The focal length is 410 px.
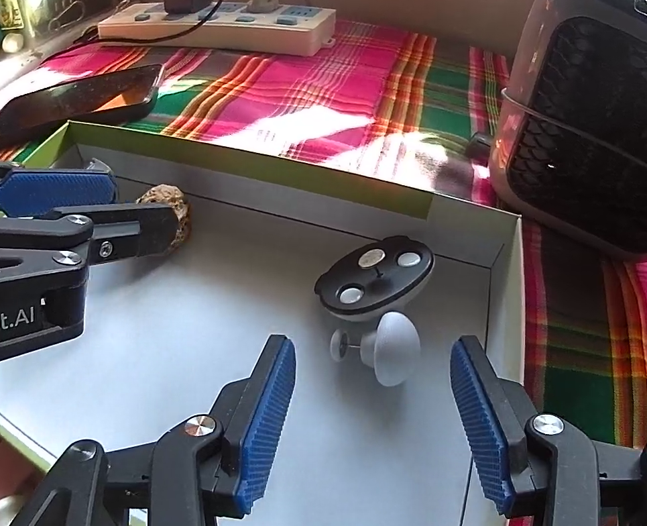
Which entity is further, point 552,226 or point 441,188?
point 441,188

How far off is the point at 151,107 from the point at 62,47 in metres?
0.28

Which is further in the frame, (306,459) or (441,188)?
(441,188)

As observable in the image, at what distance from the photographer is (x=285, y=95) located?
27.3cm

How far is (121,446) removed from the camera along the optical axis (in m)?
0.12

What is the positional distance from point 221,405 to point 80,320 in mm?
38

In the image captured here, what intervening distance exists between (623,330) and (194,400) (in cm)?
19.1

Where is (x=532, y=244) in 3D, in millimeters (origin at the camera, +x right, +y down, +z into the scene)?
(106, -9, 191)

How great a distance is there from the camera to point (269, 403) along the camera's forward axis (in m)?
0.09

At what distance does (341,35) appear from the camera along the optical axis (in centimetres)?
36.1

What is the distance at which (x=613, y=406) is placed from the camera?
13.5 centimetres

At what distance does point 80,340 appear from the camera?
15.0 centimetres

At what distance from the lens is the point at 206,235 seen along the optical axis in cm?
18.5

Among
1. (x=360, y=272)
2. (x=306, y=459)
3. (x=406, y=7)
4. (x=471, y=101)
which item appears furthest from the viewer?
(x=406, y=7)

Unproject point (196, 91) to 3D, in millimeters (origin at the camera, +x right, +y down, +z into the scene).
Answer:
(-96, -123, 275)

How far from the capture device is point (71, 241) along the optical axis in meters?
0.09

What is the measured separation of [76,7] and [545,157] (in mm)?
591

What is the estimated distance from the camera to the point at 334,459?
0.418 ft

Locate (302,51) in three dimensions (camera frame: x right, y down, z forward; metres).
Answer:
(-0.022, -0.178, 0.317)

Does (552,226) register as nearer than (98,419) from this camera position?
No

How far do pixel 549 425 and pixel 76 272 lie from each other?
10.5cm

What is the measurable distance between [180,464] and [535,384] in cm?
13.5

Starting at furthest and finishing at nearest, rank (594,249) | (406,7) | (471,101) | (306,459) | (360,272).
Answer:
(406,7), (471,101), (594,249), (360,272), (306,459)
